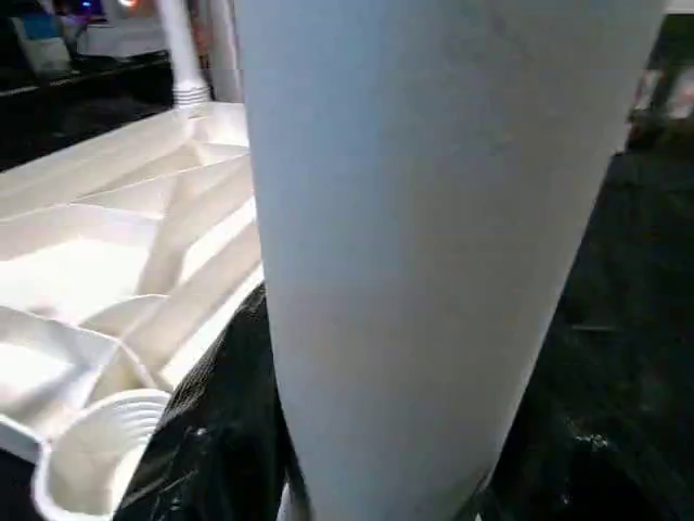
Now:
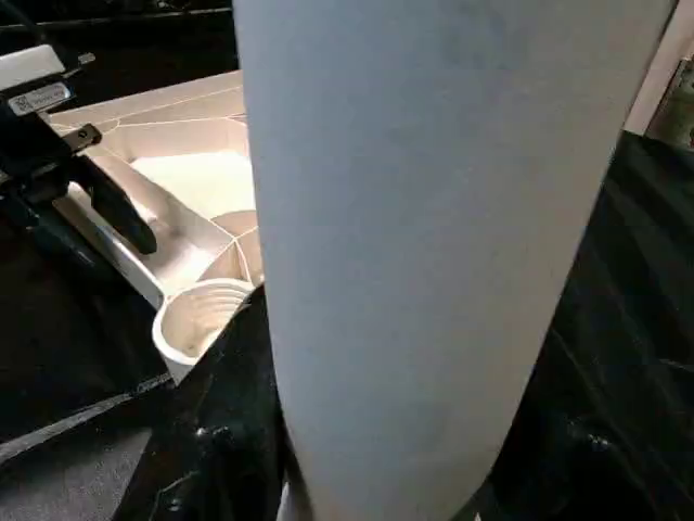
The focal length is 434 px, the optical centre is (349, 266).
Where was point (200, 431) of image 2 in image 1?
on the gripper
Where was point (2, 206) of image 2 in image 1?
out of view
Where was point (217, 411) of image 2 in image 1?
on the gripper
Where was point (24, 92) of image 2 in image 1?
out of view
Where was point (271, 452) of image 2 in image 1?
on the gripper
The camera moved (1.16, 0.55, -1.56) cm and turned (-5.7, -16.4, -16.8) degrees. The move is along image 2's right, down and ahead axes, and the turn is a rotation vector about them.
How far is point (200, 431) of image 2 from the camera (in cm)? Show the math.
In image 1: it moves with the camera, so can't triangulate
Depth by eye ≈ 6.0 cm
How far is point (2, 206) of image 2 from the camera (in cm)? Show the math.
In image 1: out of view, so can't triangulate
Depth by eye ≈ 26.6 cm
